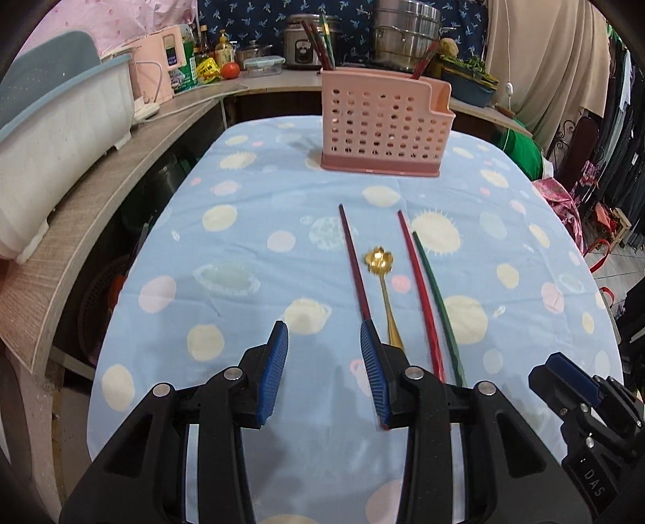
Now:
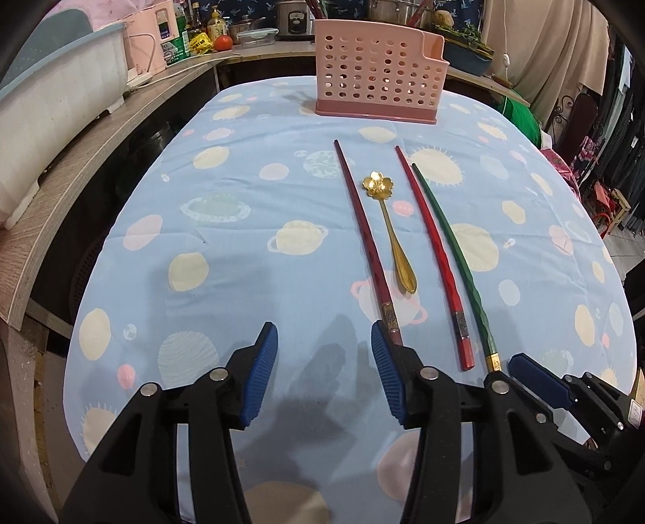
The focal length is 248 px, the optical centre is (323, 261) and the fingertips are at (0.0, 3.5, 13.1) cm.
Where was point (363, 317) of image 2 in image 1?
[360, 391]
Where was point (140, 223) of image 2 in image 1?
[155, 284]
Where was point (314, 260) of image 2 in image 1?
[319, 339]
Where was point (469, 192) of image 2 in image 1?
[466, 259]
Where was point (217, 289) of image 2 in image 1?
[233, 362]
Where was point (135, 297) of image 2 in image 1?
[156, 359]
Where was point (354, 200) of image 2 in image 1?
[356, 275]
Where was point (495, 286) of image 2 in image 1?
[480, 357]
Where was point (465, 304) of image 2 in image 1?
[449, 378]
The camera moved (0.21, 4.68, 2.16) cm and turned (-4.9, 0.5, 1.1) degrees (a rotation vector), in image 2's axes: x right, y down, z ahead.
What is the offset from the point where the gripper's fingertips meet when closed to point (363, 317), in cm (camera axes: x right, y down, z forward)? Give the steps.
Match in image 1: (360, 391)
Lens distortion: too large to triangulate
Depth by eye ≈ 15.3 cm
Right of the camera = (x - centre x) * depth / focal length = (363 - 323) * 15.3 / 248 = 2.5 cm
Down from the camera = (y - centre y) * depth / focal length = (317 - 261) * 15.3 / 248 = 3.5 cm
From the fingertips = (right, down, depth) - fingertips = (2.5, 3.5, 15.3) - (0.0, 3.5, 13.1) = (2.5, 0.0, 2.2) cm
Between the fingers? no
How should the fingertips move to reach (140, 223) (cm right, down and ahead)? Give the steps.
Match in image 1: (155, 284)
Lens distortion: too large to triangulate
Depth by eye ≈ 19.7 cm
Right of the camera ≈ -18.2 cm
Down from the camera ≈ -3.7 cm
From the fingertips = (right, down, depth) - fingertips = (-18.2, -3.7, 19.7) - (0.0, 3.5, 13.1) = (-18.2, -7.2, 6.6) cm
Between the fingers? no
